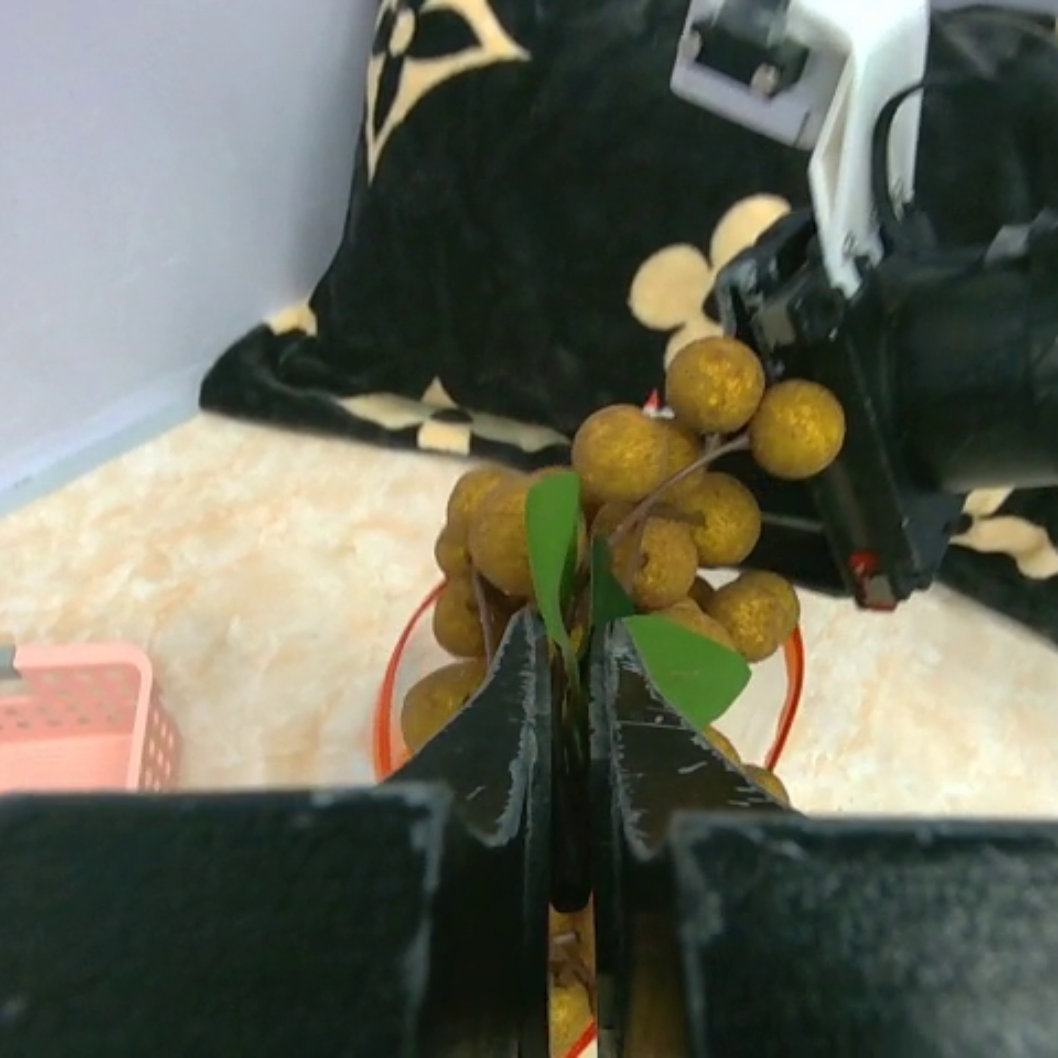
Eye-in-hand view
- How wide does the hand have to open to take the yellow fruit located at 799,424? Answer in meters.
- Around 0.021 meters across.
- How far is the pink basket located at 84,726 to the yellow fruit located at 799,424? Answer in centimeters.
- approx 42.7 centimeters
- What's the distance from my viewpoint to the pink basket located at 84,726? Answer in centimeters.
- About 45.6 centimeters from the camera.
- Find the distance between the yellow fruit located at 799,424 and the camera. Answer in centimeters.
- 19.5 centimeters.
